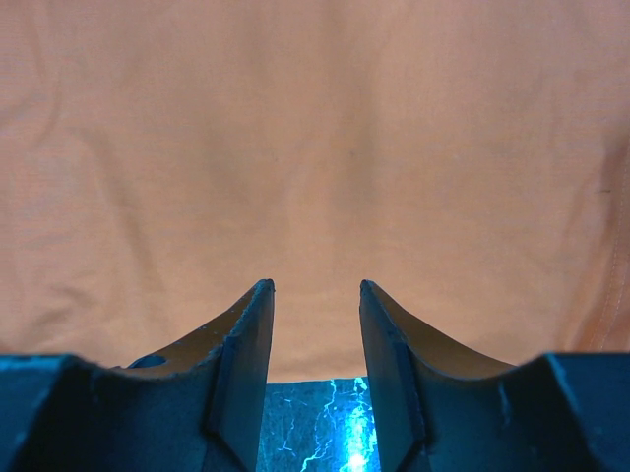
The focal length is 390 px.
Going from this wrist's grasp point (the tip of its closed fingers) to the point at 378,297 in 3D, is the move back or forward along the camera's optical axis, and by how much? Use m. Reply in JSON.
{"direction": "back", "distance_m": 0.026}

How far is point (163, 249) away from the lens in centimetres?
22.4

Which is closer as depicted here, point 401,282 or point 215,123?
point 215,123

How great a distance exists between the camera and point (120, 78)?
199 millimetres

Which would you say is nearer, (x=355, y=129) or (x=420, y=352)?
(x=420, y=352)

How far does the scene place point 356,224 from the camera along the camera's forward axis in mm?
220

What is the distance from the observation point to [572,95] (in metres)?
0.202

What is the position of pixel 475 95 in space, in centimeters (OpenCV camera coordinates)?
(8.3, -7.6, 20.2)

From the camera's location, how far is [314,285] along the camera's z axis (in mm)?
230

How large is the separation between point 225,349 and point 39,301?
21.2cm

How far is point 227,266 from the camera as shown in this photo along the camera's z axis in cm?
22.7

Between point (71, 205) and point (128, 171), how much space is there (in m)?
0.040

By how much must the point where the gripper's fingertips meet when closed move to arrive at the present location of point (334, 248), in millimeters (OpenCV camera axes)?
(11, -15, 75)

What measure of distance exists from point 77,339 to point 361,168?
0.204 metres

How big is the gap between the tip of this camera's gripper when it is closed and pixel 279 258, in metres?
0.080

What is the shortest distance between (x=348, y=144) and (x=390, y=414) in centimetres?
15.1

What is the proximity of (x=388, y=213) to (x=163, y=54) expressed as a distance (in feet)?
0.478

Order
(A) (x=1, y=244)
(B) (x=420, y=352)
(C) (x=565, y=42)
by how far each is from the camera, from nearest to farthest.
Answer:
1. (B) (x=420, y=352)
2. (C) (x=565, y=42)
3. (A) (x=1, y=244)

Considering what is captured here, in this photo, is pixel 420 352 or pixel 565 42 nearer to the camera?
pixel 420 352

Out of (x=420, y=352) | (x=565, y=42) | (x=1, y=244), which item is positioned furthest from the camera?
(x=1, y=244)

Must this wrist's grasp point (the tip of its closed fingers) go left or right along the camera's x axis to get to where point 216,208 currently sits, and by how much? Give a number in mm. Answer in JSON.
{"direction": "left", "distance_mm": 56}

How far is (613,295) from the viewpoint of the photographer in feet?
0.720

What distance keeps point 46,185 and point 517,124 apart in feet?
0.858

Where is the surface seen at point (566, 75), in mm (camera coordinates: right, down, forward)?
(129, -86, 199)

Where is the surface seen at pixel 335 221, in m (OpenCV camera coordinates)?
(0.009, -0.011, 0.220)

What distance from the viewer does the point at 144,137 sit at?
0.207 m

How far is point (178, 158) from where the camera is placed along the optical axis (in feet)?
0.690
